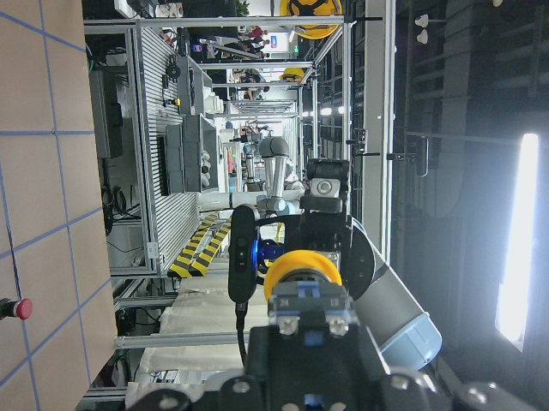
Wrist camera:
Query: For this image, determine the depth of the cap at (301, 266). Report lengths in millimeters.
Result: That's 202 mm.
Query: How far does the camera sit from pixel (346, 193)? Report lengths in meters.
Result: 0.343 m from the camera.
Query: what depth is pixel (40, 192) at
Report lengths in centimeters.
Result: Close to 90.2 cm.
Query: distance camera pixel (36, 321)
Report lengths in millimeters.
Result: 863 mm or so.
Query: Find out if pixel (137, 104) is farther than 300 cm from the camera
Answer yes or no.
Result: No.
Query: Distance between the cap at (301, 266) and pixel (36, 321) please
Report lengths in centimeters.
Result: About 88.1 cm, straight-line.
